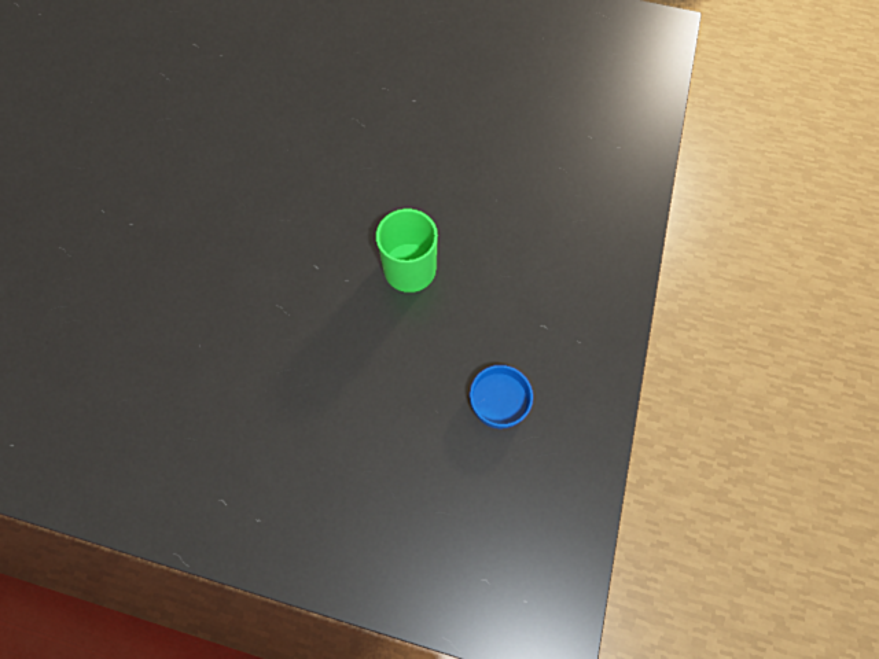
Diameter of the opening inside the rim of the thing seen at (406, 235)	71 millimetres
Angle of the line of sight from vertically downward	20°
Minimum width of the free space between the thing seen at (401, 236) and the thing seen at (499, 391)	148 millimetres
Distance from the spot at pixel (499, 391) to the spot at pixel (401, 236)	249 millimetres
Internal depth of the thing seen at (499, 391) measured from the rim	24 millimetres
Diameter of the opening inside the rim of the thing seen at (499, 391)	73 millimetres
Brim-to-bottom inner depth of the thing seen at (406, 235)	84 millimetres
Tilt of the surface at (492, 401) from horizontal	0°
